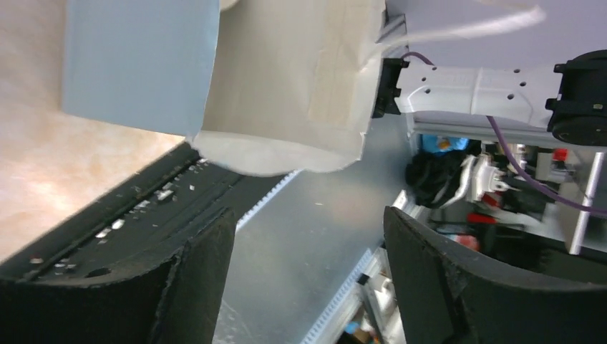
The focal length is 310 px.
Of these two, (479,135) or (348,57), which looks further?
(479,135)

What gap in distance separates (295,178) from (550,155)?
0.754 metres

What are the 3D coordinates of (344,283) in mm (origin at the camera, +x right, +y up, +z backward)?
(87, -268, -745)

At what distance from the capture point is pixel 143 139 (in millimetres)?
358

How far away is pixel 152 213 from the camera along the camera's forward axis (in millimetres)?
380

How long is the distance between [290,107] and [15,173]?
26.0cm

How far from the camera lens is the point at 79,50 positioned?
0.956 feet

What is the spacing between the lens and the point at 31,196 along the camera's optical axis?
29.3cm

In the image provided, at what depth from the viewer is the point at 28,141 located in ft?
0.931

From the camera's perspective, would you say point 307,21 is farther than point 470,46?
No

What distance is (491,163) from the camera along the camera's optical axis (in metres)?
1.365

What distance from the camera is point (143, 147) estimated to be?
36.0 cm

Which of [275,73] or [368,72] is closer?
[368,72]

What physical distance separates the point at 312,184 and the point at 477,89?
314 millimetres

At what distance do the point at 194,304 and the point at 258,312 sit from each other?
494 mm

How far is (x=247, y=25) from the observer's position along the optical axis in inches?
13.08

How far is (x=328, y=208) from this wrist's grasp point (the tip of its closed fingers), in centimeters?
49.7

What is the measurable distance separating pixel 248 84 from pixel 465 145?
2.342 feet

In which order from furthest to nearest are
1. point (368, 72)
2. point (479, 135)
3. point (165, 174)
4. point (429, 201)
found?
1. point (429, 201)
2. point (479, 135)
3. point (165, 174)
4. point (368, 72)

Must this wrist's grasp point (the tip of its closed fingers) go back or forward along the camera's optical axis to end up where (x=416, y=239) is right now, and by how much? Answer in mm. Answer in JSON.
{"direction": "back", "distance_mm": 46}

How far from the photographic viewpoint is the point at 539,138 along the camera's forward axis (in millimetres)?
673

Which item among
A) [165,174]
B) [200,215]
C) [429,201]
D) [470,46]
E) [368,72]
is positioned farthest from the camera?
[429,201]

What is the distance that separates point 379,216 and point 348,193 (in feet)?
0.566

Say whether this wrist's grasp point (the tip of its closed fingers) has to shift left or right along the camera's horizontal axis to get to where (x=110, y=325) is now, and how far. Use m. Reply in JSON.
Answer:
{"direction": "left", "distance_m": 0.037}

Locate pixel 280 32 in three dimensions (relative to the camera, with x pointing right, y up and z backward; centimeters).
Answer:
(-2.7, 13.3, -29.5)

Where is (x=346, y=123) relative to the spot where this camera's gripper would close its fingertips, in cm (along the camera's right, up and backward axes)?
(2.8, 5.5, -8.1)

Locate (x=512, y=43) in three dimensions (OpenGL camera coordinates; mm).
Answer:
(421, 266, -632)
